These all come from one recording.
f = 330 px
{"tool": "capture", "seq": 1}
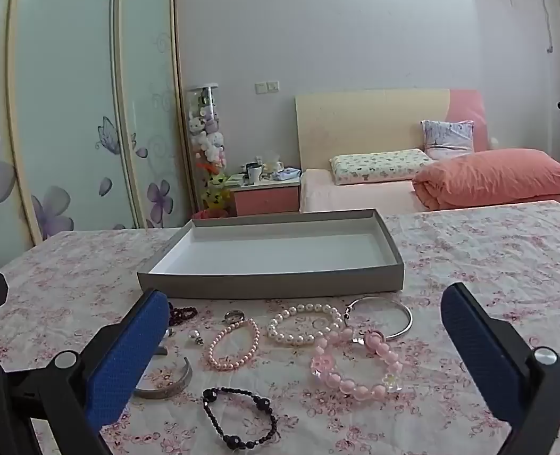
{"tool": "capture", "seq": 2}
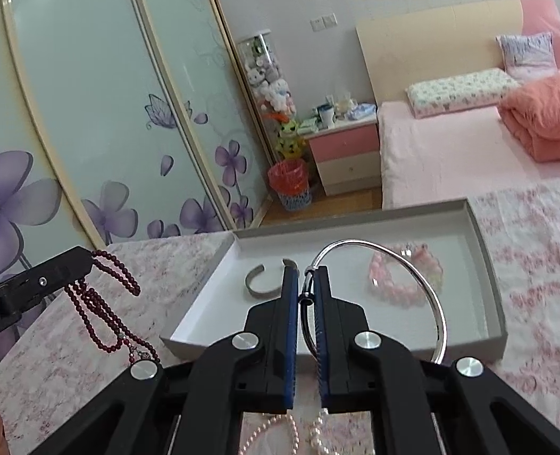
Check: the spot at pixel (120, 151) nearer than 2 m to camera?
yes
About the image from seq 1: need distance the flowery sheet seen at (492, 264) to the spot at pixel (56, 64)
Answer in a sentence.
The direct distance between the flowery sheet seen at (492, 264) and the spot at pixel (56, 64) works out to 1.57 m.
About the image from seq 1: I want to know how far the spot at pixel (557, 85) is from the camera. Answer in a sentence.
The spot at pixel (557, 85) has a depth from the camera of 1.97 m.
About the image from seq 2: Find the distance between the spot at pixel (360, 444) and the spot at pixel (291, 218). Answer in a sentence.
distance from the spot at pixel (360, 444) to the spot at pixel (291, 218) is roughly 1.94 m
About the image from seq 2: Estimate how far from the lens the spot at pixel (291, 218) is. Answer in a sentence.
The depth of the spot at pixel (291, 218) is 2.12 m.
